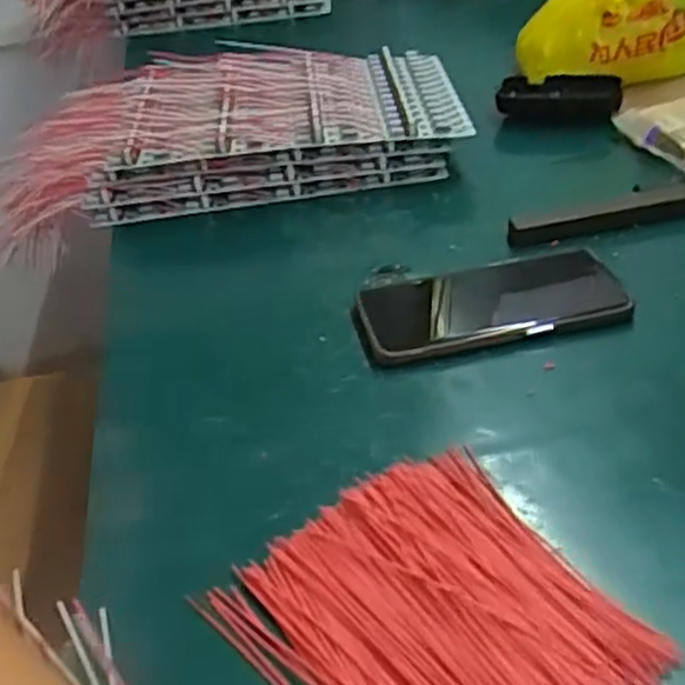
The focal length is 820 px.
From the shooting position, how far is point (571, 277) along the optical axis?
0.519 metres

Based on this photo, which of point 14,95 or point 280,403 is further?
point 14,95

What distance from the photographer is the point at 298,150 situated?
0.637m

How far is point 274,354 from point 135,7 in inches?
27.74

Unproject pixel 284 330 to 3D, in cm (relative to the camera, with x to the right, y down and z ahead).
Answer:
(-3.8, -0.8, 53.4)

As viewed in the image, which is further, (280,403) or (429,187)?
(429,187)

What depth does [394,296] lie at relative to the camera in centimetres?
53.0

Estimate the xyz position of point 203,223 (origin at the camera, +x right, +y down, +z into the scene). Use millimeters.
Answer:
(-115, -98, 669)

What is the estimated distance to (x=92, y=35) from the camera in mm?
1080

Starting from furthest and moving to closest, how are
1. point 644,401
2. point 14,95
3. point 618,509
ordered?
point 14,95, point 644,401, point 618,509

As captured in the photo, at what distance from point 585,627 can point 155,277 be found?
1.486 ft

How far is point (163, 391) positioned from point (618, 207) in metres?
0.336

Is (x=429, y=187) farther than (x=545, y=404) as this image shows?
Yes

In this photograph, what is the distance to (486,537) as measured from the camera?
1.209ft

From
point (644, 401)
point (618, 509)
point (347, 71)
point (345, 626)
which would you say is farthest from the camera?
point (347, 71)

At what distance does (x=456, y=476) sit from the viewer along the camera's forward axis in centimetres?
40.6

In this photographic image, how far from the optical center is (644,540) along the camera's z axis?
1.221 feet

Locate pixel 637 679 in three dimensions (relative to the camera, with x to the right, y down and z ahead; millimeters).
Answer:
(112, 128, 315)

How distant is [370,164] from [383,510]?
0.351 meters

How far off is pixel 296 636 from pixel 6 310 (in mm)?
1348

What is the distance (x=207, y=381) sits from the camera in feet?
1.665

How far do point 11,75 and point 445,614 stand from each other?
1106 millimetres

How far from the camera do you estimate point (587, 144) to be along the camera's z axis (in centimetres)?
67.5
